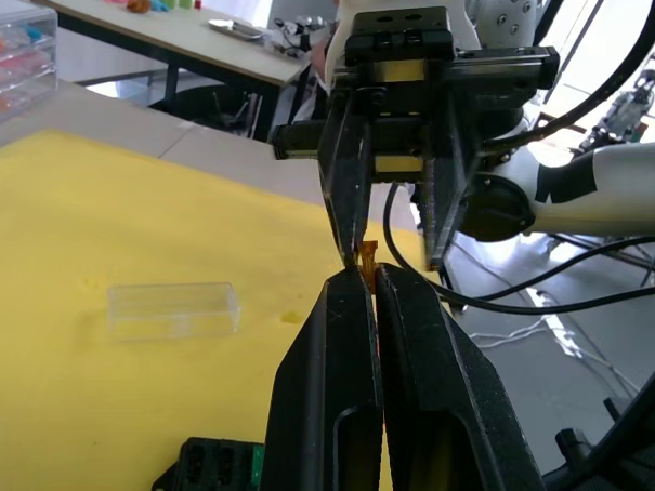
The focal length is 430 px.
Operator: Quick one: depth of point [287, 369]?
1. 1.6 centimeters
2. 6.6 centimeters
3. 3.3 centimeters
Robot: 2
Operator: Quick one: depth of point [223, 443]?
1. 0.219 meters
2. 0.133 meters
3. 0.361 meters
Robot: 1
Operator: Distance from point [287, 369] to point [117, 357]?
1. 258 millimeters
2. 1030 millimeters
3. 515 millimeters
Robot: 1
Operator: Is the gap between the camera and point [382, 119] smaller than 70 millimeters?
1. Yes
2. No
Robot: 2
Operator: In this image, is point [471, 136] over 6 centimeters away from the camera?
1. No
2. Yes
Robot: 2
